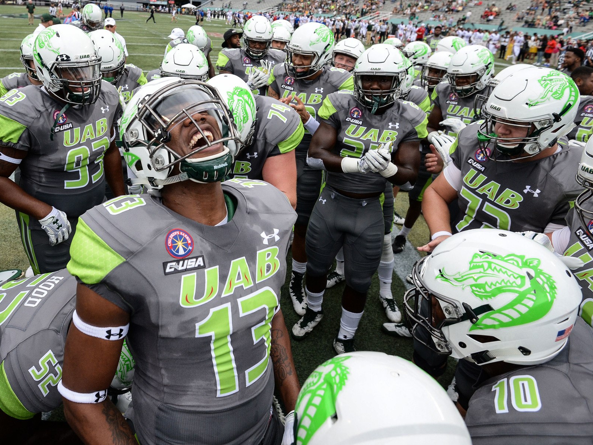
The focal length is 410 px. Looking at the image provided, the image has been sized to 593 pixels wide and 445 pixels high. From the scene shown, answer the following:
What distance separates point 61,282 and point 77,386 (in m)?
0.83

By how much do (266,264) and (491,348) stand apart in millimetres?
955

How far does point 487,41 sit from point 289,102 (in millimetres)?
27663

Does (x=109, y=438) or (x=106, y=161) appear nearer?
(x=109, y=438)

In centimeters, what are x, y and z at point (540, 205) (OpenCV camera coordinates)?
(151, -10, 250)

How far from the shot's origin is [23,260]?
15.2ft

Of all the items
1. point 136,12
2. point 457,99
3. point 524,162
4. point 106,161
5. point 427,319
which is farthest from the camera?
point 136,12

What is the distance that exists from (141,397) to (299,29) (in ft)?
14.9

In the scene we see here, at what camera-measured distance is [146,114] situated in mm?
1506

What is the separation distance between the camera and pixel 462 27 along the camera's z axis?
96.2 ft

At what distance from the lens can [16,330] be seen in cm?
183

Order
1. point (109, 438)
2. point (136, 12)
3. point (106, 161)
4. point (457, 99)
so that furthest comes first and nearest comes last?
point (136, 12)
point (457, 99)
point (106, 161)
point (109, 438)

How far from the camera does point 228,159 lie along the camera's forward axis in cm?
151

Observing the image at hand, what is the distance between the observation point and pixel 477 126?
2.94 metres

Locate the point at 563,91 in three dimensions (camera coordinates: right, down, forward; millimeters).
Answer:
(1611, -790, 2448)

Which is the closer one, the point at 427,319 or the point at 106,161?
the point at 427,319

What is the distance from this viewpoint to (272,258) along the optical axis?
1672 mm

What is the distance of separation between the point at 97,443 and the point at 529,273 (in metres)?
1.69

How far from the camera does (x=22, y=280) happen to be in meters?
2.14

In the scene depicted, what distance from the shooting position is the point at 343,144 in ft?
11.6

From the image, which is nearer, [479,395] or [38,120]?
[479,395]

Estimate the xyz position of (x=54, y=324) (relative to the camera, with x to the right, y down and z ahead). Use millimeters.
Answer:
(-1094, 461, 1869)

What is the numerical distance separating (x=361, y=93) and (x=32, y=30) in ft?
82.8
